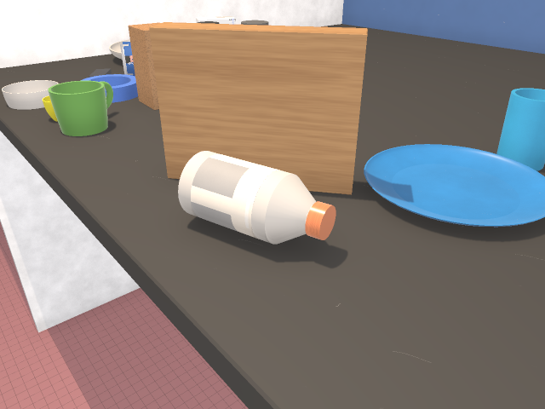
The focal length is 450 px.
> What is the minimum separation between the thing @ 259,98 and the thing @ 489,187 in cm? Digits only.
1
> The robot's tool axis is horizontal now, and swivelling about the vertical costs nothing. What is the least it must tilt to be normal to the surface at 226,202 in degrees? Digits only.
17
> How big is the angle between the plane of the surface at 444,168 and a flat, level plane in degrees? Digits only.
0
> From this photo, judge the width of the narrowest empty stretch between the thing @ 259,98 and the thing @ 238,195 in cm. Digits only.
3
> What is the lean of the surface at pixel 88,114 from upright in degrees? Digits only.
5
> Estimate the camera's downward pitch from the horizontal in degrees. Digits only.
29
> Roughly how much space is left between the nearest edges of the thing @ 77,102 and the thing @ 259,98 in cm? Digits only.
17
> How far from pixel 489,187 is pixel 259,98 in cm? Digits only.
27
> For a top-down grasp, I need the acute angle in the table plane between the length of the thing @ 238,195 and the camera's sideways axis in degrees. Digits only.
33
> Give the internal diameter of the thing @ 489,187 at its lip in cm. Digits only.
19
